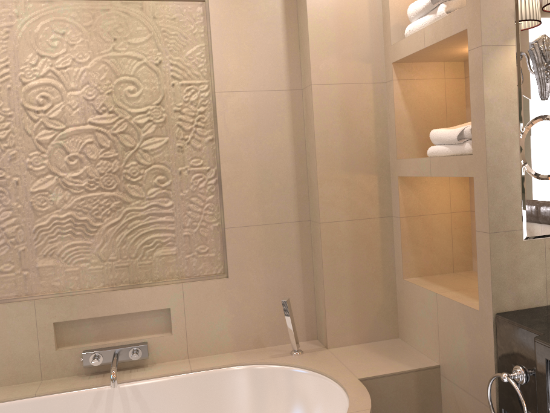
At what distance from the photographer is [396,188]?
2.52m

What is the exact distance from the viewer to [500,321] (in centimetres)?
182

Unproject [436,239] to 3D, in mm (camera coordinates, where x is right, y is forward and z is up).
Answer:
(776, 2556, -157)

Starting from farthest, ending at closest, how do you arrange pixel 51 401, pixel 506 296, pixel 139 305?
pixel 139 305, pixel 51 401, pixel 506 296

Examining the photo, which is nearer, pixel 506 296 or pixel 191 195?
pixel 506 296

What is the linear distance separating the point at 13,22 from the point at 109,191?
0.82 meters

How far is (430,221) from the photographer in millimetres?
2542

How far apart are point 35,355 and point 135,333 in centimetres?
42

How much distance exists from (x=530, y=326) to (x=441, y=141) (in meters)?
0.82

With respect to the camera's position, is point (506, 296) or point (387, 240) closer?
point (506, 296)

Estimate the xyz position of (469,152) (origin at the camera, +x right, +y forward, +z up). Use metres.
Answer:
(0.73, 1.99, 0.20)

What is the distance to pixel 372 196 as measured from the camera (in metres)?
2.55

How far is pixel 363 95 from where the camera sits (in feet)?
8.23

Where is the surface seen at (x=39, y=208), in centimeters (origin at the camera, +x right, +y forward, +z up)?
(-104, 238, -1)

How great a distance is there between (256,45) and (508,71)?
118 cm

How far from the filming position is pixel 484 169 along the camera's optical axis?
1837 millimetres

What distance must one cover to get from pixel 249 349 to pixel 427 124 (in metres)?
1.37

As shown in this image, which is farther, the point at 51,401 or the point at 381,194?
the point at 381,194

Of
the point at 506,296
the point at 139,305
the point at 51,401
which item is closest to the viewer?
the point at 506,296

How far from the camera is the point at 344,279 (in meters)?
2.54

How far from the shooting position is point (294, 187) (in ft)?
8.58

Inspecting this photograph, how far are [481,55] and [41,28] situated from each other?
1817 millimetres

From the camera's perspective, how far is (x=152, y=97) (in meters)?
2.46
